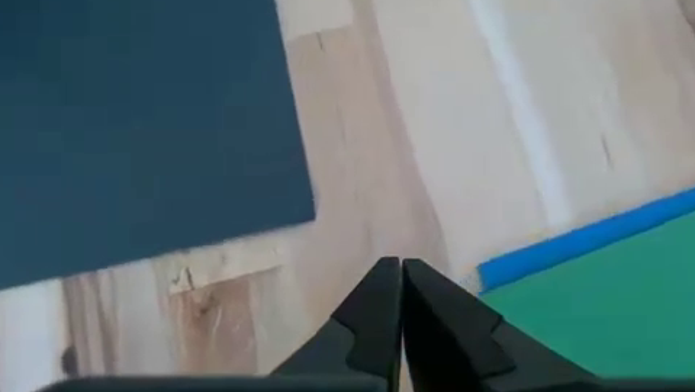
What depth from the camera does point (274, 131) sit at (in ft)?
0.57

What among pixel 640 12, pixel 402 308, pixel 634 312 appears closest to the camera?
pixel 402 308

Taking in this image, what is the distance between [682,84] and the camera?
0.551ft

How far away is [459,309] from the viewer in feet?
0.25

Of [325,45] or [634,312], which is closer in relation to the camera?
[634,312]

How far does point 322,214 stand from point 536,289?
0.251ft

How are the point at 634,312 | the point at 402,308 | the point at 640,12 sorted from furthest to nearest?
the point at 640,12 → the point at 634,312 → the point at 402,308

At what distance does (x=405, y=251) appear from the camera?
16.1 cm

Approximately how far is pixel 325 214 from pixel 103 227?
0.261 feet

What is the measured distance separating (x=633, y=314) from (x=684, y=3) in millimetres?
119

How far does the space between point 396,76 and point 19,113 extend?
143mm

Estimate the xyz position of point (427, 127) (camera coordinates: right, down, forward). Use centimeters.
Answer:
(2.9, -2.5, 17.0)

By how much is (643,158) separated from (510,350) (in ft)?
0.44

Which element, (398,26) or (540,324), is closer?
(540,324)

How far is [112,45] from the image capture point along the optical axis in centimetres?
18.5

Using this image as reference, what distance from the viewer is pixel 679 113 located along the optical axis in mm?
166

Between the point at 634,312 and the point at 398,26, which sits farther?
the point at 398,26

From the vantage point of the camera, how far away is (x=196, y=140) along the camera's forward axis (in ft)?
0.57

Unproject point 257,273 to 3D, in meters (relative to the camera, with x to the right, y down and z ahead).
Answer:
(-0.031, 0.027, 0.163)

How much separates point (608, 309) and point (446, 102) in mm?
90

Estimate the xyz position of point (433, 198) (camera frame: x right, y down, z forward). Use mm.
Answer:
(30, 1, 165)

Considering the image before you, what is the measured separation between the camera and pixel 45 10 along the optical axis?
0.19 m

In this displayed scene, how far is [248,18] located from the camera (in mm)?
184
